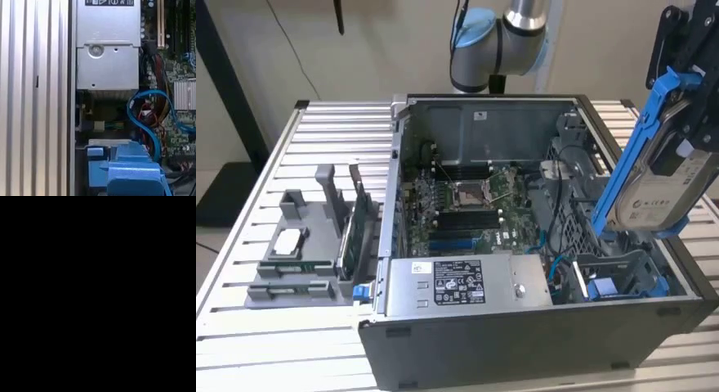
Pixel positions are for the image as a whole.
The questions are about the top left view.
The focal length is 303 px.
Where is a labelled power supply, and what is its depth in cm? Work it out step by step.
Location: (107, 9)
Endpoints: (76, 8), (139, 8)
Size in pixels = 139 - 76 = 63 px
Actual size: about 6.5 cm
Depth = focal length * actual size / size in pixels = 303 * 6.5 / 63 = 31.3 cm
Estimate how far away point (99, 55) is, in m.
0.306
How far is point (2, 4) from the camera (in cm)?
47.3
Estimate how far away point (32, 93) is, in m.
0.466
